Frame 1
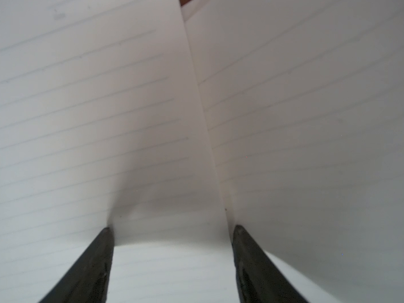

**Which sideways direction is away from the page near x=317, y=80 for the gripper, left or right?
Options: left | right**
left

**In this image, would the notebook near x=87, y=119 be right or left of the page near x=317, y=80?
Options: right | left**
left

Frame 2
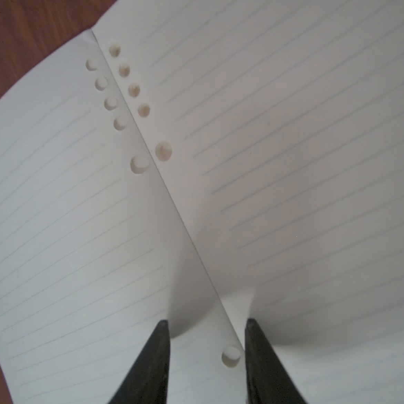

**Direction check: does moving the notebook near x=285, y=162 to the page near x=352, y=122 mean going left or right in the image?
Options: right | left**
right

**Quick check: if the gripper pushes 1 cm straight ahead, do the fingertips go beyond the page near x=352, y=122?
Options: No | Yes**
No

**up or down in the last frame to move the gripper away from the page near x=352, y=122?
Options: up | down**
down

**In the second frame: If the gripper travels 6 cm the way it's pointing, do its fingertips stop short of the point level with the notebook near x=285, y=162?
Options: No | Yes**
No

